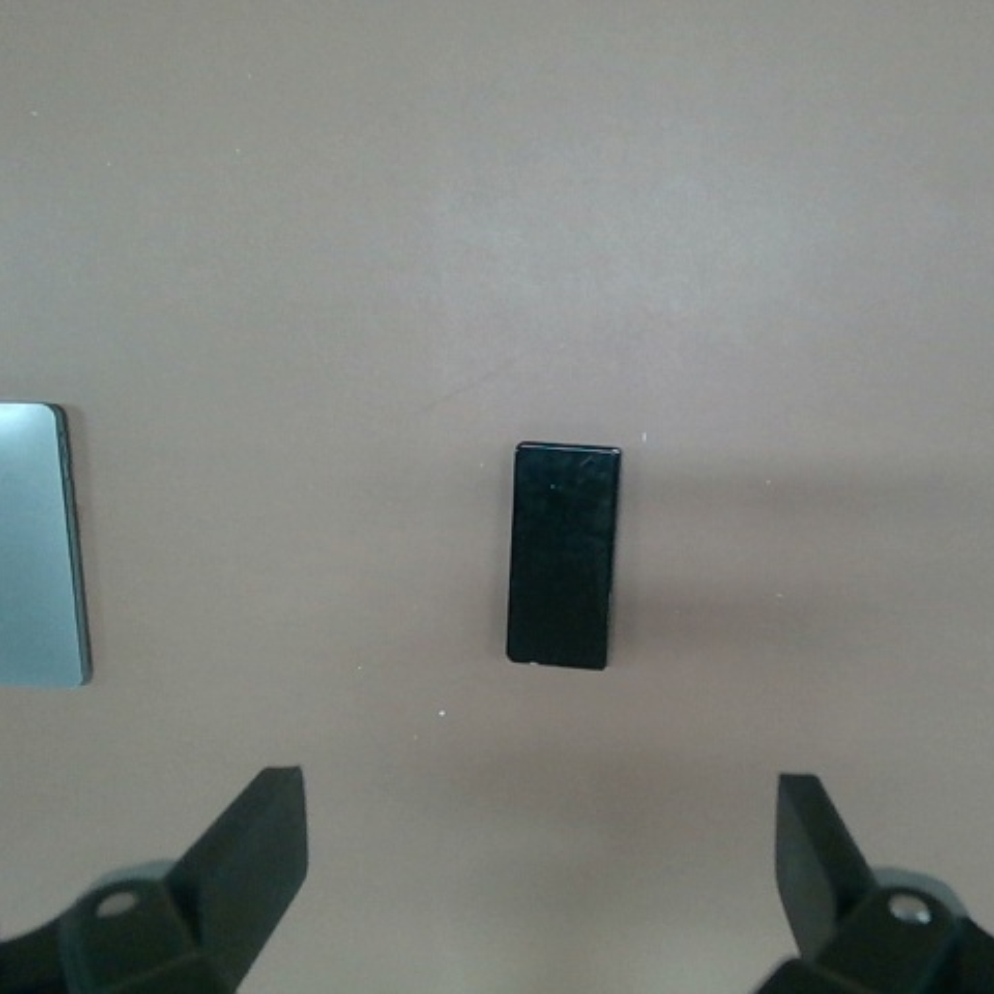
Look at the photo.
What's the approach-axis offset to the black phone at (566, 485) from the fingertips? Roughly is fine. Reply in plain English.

About 39 cm along the axis.

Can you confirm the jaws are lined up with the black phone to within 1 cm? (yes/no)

No

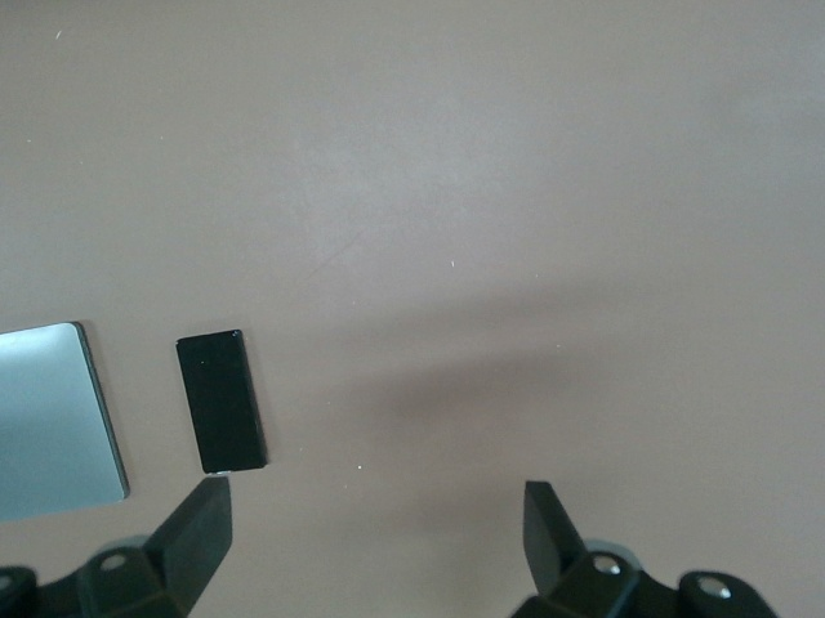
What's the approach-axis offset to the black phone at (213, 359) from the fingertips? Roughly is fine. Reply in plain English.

About 38 cm along the axis.

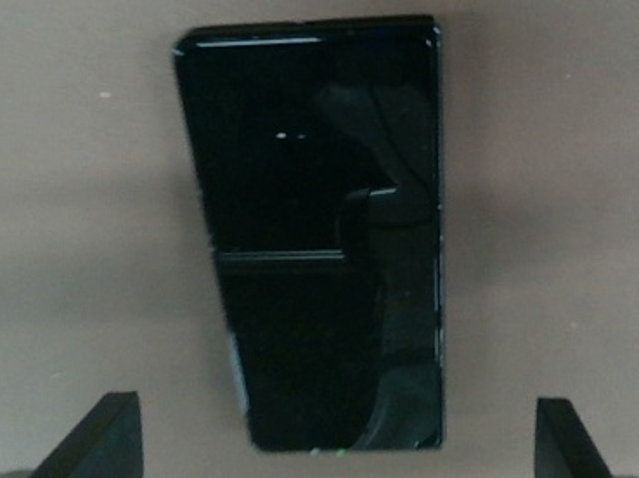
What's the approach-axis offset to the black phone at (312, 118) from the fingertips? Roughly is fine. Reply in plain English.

About 3 cm along the axis.

